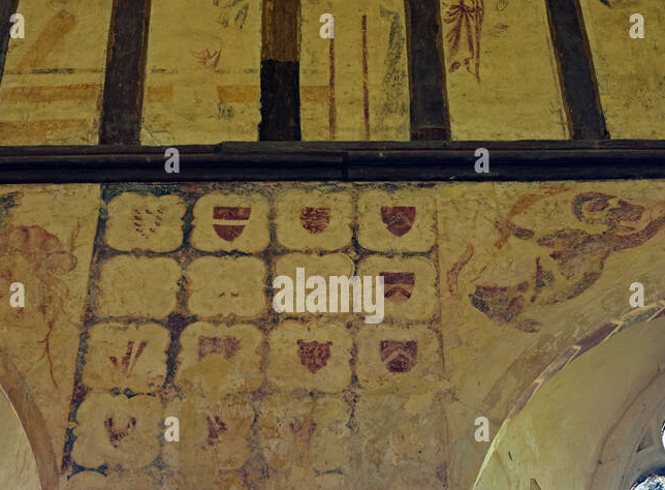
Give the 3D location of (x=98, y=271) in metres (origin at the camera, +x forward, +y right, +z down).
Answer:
(5.05, -0.93, 0.11)

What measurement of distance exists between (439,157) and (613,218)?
30.0 inches

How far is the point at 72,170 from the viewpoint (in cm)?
538

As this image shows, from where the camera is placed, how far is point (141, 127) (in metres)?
5.57

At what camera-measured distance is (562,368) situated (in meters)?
4.93

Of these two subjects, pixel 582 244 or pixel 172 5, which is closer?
pixel 582 244

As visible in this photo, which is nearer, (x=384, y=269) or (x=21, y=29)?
(x=384, y=269)

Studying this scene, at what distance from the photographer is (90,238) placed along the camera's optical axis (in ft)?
16.9

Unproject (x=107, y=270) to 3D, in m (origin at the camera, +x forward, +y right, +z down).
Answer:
(5.06, -0.89, 0.10)

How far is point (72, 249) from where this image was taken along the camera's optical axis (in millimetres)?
5128

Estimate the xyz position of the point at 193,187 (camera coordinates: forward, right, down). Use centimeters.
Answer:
(536, -58, -24)

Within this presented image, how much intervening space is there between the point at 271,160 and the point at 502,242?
103cm

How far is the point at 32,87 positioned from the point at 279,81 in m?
1.10

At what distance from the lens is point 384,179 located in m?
5.35

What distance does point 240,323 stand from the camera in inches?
193

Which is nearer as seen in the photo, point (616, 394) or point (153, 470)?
point (153, 470)

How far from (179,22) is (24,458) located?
2189 millimetres

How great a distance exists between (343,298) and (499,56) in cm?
155

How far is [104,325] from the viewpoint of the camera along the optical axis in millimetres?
4886

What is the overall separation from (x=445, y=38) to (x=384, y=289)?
150cm

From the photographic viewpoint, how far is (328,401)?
4.66 m
